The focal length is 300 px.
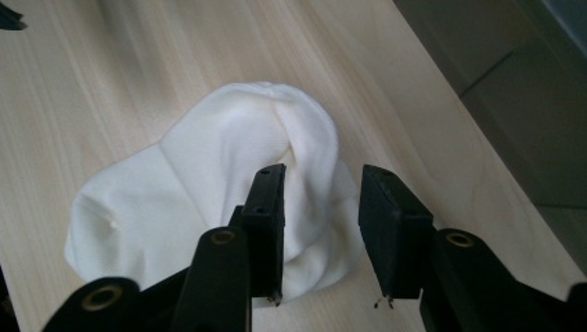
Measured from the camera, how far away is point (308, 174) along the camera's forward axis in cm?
10.9

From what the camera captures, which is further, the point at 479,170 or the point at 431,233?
the point at 479,170

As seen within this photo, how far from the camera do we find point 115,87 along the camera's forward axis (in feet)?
0.564

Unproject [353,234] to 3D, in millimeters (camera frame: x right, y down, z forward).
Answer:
(28, 32, 138)

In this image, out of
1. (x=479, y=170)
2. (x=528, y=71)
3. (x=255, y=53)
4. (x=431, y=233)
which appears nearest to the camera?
(x=431, y=233)

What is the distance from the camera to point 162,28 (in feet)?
0.566

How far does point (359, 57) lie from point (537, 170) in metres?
0.093

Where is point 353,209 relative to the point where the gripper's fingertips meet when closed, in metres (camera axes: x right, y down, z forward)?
(0.019, 0.013, 0.024)

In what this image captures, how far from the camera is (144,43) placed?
0.173 metres

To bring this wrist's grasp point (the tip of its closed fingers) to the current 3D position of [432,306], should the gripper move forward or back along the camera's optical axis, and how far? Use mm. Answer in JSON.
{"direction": "back", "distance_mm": 47}

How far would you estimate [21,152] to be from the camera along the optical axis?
0.175 m

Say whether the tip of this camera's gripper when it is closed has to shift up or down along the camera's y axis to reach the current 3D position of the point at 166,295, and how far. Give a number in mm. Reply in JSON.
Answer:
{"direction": "down", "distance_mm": 20}

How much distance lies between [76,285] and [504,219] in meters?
0.220

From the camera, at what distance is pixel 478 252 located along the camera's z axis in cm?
6.1

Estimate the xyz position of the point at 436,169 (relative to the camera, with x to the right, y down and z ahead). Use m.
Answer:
(0.069, 0.002, 0.144)

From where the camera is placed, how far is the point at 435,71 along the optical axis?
149 millimetres

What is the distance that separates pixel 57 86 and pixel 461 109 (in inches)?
8.86

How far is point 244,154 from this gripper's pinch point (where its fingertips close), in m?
0.033

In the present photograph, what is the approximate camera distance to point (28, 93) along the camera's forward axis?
7.07 inches

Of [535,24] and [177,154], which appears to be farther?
[177,154]

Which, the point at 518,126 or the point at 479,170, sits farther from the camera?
the point at 479,170

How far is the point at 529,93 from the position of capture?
9.8 cm

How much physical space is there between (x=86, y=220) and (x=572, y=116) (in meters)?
0.214

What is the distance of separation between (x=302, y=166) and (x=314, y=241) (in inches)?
1.13

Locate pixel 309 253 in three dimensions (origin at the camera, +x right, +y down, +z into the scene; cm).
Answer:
(0.6, 3.4, 11.5)

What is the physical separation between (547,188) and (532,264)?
0.039 metres

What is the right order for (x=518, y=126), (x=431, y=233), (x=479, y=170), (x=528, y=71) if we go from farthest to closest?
(x=479, y=170)
(x=518, y=126)
(x=528, y=71)
(x=431, y=233)
